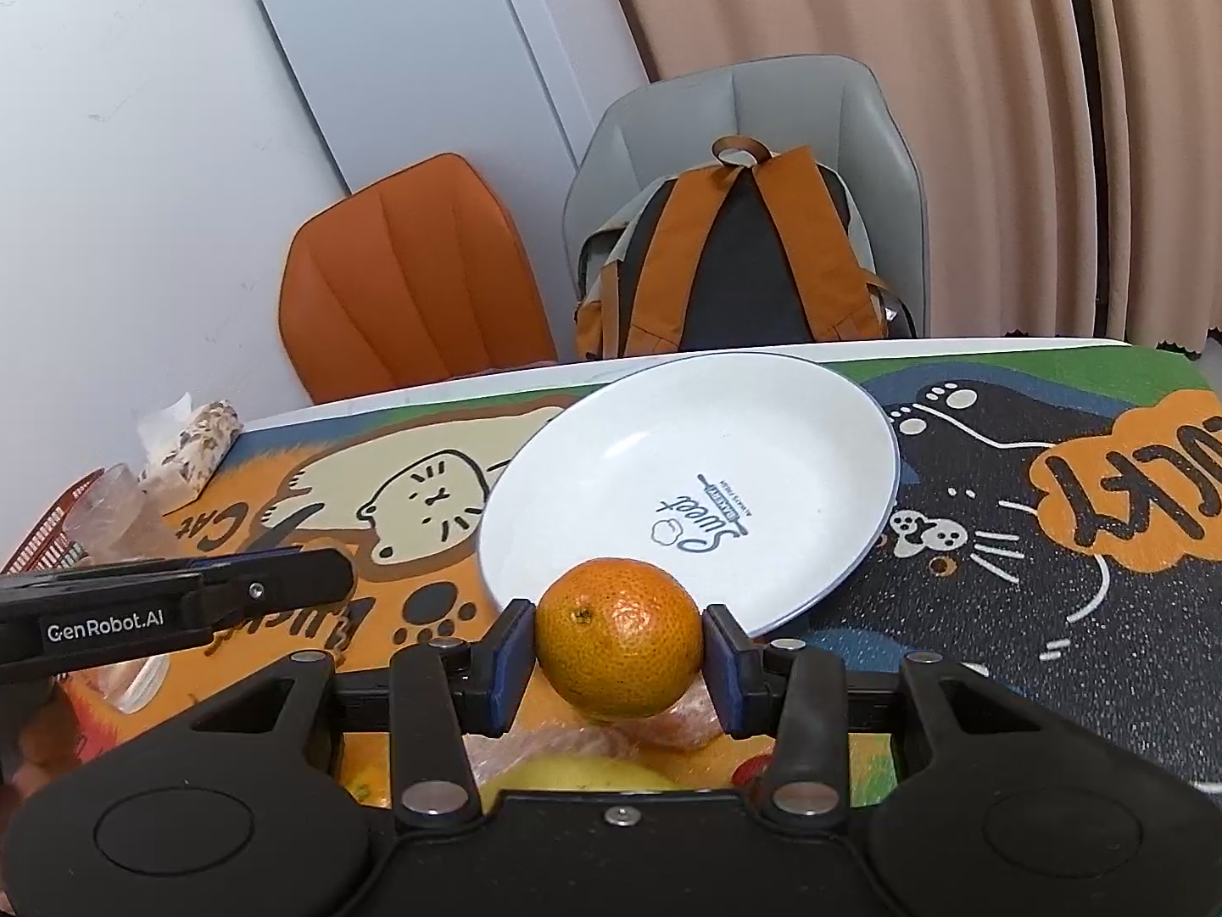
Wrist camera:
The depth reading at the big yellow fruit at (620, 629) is 12.1 centimeters.
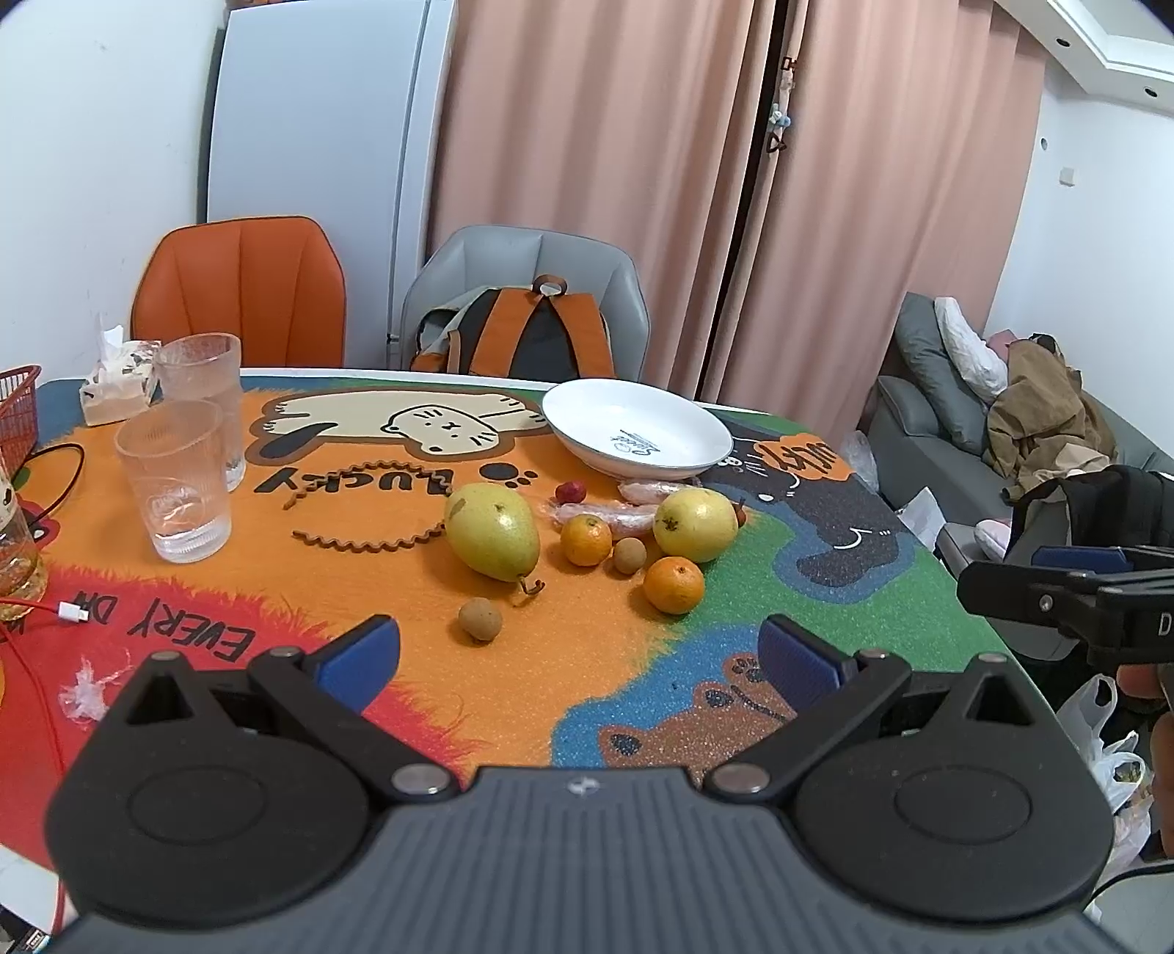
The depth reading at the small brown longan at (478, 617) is 32.9 centimeters.
